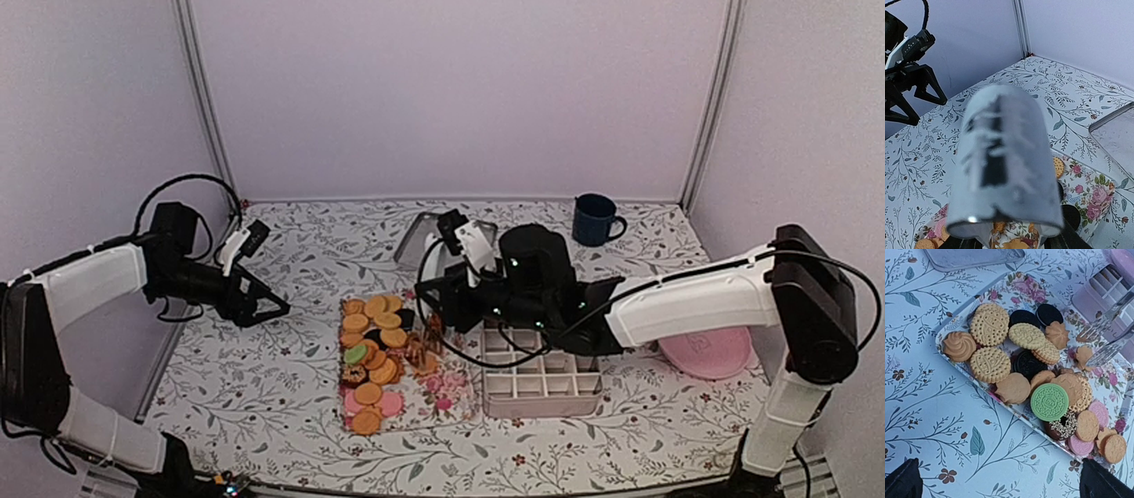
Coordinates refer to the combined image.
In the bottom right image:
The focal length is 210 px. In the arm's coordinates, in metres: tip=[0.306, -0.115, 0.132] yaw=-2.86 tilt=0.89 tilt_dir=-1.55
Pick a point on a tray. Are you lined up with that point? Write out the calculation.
Tray: at (1026, 286)
Spot straight below the gripper: (964, 460)
Offset right in the image ≈ 0.087 m
Offset up in the image ≈ 0.275 m
Image right, in the arm's axes = (cos(yaw), sin(yaw)) = (cos(-2.86), sin(-2.86)) = (-0.961, -0.278)
Image up, in the arm's axes = (-sin(yaw), cos(yaw)) = (0.278, -0.961)
Move = offset right · image right + offset up · image up = 0.087 · (-0.961, -0.278) + 0.275 · (0.278, -0.961) = (-0.007, -0.288) m
New position = tip + move = (0.306, -0.115) + (-0.007, -0.288) = (0.299, -0.403) m
Length of the move = √((-0.007)² + (-0.288)²) = 0.288 m
Lined up (within 0.02 m)? 0.288 ≥ 0.02, so no
